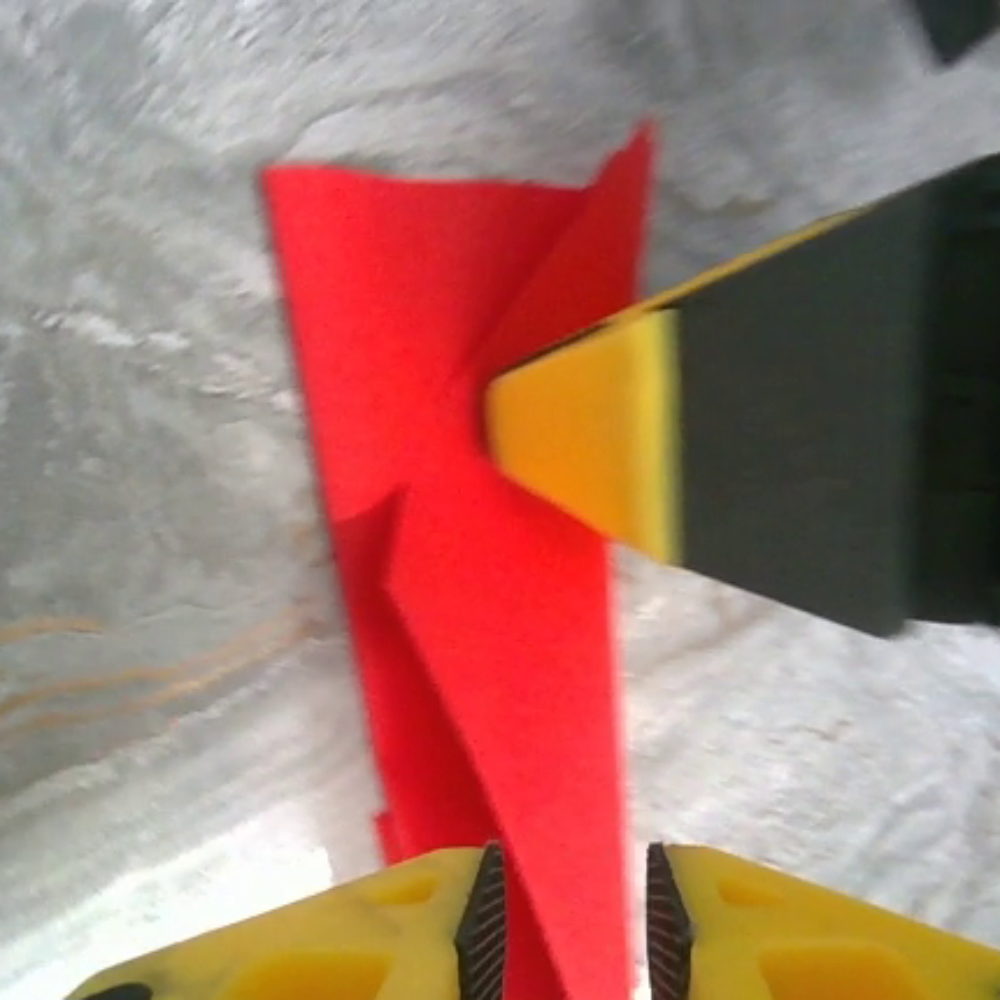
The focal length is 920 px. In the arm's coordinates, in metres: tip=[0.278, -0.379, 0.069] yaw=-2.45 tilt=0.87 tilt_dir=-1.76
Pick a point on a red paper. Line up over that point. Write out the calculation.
Red paper: at (424, 284)
Where the gripper would land: (326, 808)
Gap right in the image ≈ 0.014 m
Gap up in the image ≈ 0.080 m
Image right, in the arm's axes = (cos(yaw), sin(yaw)) = (cos(-2.45), sin(-2.45)) = (-0.770, -0.638)
Image up, in the arm's axes = (-sin(yaw), cos(yaw)) = (0.638, -0.770)
Move = gap right × image right + gap up × image up = 0.014 × (-0.770, -0.638) + 0.080 × (0.638, -0.770) = (0.040, -0.071) m
Goal = tip + move = (0.278, -0.379) + (0.040, -0.071) = (0.318, -0.450) m
Distance to move = √(0.040² + (-0.071)²) = 0.081 m
Lined up before moving (within 0.02 m)? 0.081 ≥ 0.02, so no
